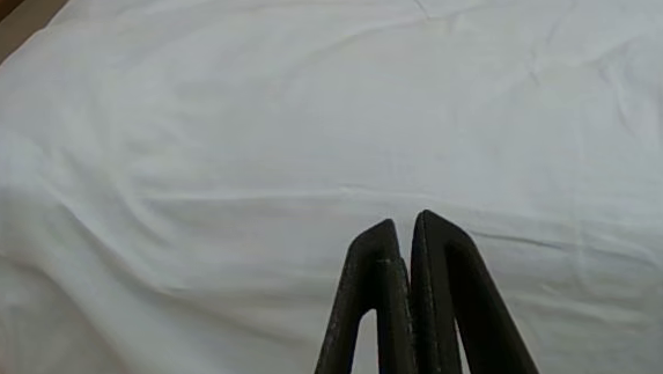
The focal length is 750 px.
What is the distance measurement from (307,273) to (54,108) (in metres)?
0.167

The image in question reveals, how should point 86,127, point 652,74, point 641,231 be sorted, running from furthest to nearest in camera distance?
point 652,74 → point 86,127 → point 641,231

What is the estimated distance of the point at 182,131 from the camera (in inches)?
16.66

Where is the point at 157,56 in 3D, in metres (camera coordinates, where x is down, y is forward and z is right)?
(-0.076, 0.462, -0.103)

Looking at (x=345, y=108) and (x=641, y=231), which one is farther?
(x=345, y=108)

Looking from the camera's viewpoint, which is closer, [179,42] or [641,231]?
[641,231]

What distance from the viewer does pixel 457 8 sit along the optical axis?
1.784 ft

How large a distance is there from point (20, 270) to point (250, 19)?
21.1cm

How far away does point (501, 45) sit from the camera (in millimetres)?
492

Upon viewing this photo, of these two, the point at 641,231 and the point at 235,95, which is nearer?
the point at 641,231

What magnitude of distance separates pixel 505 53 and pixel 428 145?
0.360ft

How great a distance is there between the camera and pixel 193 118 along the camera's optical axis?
42.8 centimetres

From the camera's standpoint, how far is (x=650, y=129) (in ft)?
1.380

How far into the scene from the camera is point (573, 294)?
392 mm

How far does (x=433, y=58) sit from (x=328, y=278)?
15.6 centimetres

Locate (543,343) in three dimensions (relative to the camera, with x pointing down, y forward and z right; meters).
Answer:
(0.086, 0.406, 0.115)

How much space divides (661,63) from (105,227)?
347 millimetres

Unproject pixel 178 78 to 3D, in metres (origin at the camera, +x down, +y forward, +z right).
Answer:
(-0.061, 0.448, -0.089)

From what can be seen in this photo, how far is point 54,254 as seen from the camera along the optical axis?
1.323ft

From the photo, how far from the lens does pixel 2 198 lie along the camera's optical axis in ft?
1.321

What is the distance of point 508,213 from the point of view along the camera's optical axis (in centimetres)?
38.7

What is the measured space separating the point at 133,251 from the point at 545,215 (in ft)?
0.713

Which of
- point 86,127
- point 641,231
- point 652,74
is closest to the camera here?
point 641,231
